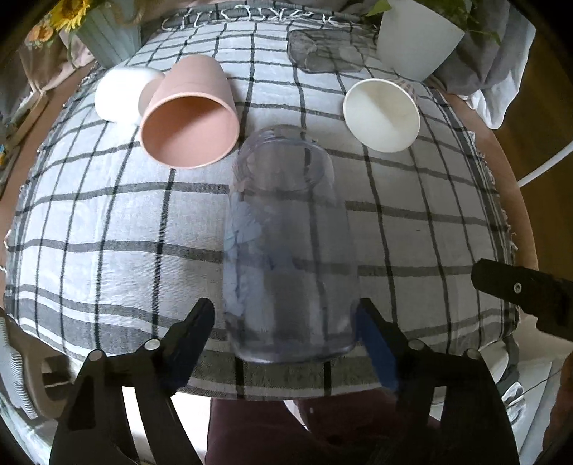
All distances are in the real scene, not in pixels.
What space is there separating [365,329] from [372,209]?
10.7 cm

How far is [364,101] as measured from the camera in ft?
0.521

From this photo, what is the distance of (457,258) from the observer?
0.165 metres

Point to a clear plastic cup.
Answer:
(287, 247)

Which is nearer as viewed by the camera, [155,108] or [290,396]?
[155,108]

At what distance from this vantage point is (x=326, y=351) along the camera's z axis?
9.0 centimetres

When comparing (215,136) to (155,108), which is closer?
(155,108)

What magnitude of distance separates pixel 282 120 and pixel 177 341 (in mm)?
195

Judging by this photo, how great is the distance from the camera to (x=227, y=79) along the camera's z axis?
7.89 inches

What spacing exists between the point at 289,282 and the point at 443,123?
0.331m

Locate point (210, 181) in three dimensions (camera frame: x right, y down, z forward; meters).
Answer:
(-0.057, -0.048, 0.161)

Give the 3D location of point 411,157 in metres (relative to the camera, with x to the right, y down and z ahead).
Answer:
(0.134, -0.090, 0.191)

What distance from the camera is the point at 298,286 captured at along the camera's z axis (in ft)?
0.315

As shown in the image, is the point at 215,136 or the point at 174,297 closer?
the point at 174,297

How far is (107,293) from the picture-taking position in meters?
0.128

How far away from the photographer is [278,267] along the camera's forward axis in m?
0.098

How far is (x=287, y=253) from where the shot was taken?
0.101m

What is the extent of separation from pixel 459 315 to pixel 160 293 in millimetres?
254
